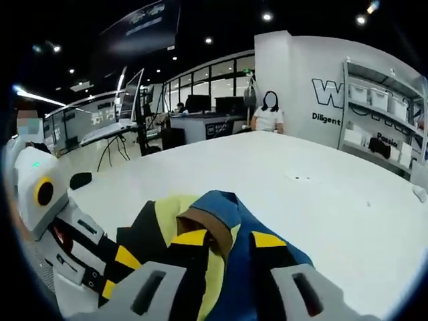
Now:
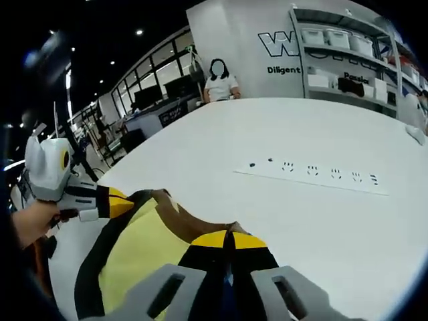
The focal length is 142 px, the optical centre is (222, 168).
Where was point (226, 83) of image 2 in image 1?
[274, 116]
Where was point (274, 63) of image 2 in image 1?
[319, 110]
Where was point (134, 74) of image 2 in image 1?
[189, 77]
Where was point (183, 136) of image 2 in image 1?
[245, 148]
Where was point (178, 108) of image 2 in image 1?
[225, 125]
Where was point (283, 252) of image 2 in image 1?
[313, 218]
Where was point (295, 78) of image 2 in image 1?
[334, 129]
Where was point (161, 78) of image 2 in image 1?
[213, 90]
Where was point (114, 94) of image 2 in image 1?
[164, 87]
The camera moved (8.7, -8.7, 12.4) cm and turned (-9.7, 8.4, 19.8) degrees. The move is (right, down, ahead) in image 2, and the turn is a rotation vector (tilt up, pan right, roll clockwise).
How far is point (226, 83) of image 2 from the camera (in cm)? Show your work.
Same point in image 1: (274, 116)
Lens distortion: too large to triangulate
Estimated depth: about 168.9 cm
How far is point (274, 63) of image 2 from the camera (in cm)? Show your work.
Same point in image 1: (319, 110)
Lens distortion: too large to triangulate
Estimated depth: about 163.1 cm
